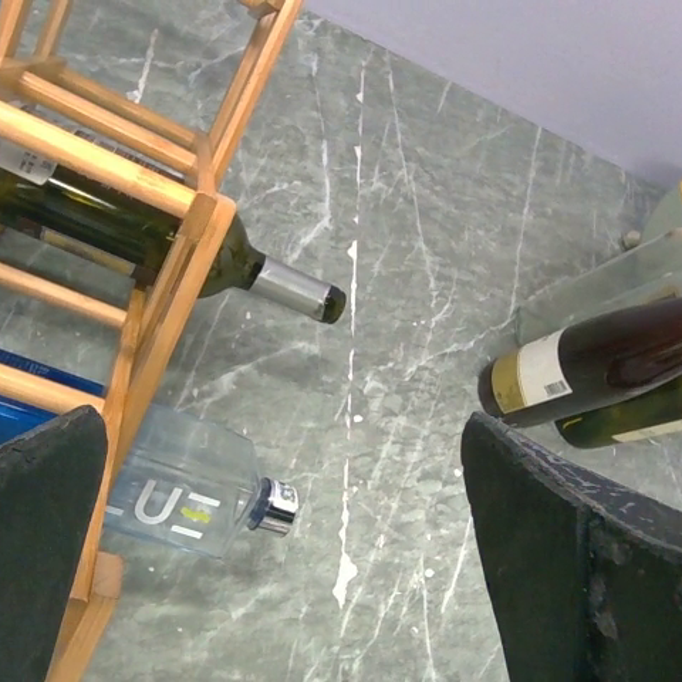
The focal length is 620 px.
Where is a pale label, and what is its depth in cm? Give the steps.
Pixel: (540, 370)
Edge pixels: (538, 340), (546, 399)
Apparent size = √((546 - 538)² + (399 - 340)²) = 60 px
True size ≈ 5.2 cm
Distance from the camera = focal length · true size / apparent size = 620 · 5.2 / 60 = 53.7 cm
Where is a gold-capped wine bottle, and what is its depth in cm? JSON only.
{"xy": [43, 199], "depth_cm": 35.9}
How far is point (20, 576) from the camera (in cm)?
10.1
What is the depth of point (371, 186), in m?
0.626
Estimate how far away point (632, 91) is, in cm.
75.5
